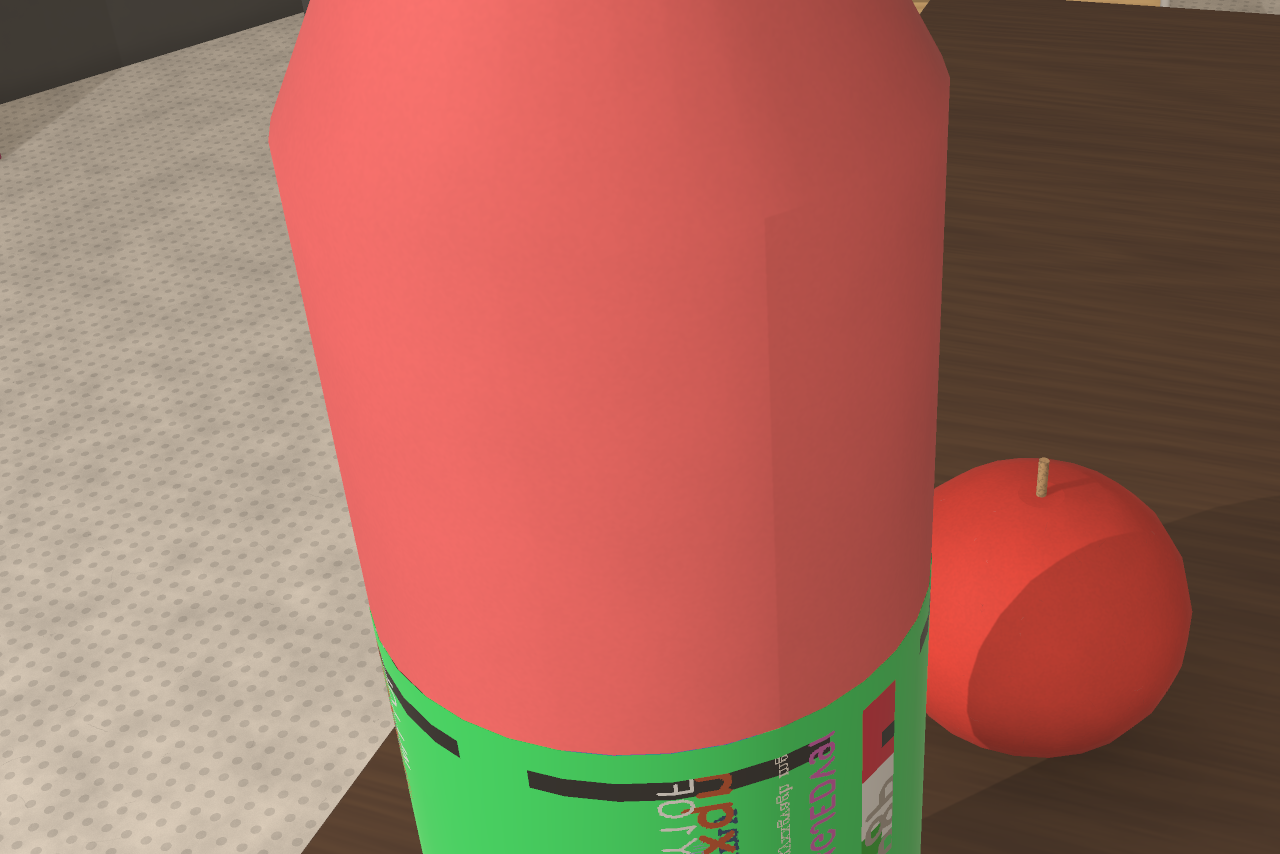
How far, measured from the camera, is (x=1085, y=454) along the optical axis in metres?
0.53

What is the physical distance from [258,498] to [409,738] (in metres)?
1.46

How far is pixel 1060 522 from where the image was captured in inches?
15.16

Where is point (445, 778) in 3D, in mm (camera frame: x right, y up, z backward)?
(-29, -52, -237)

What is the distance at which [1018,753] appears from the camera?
0.40 metres

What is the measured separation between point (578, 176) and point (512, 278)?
0.01 m

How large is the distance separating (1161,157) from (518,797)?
56.2 centimetres

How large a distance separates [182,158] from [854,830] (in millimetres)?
2320

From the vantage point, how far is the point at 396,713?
24.7 cm

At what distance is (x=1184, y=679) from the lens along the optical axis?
17.23 inches

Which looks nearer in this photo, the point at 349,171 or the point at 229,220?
the point at 349,171

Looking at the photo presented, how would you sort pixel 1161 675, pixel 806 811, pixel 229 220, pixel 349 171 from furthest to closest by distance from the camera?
pixel 229 220 → pixel 1161 675 → pixel 806 811 → pixel 349 171

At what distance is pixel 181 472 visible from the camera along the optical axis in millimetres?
1710

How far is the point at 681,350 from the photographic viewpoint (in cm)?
18.1

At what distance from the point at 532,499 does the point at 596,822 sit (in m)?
0.06

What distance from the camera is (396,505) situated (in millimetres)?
208

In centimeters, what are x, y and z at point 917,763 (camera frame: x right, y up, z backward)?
(4.4, -5.4, -25.6)

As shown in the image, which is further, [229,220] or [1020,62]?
[229,220]

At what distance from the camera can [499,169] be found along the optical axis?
0.569 feet

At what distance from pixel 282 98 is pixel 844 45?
0.07 m

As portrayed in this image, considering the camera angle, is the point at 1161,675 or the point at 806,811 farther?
the point at 1161,675

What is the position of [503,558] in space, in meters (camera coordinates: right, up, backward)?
(-0.017, -0.017, -0.201)

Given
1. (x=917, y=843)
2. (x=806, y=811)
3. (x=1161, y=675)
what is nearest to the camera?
(x=806, y=811)
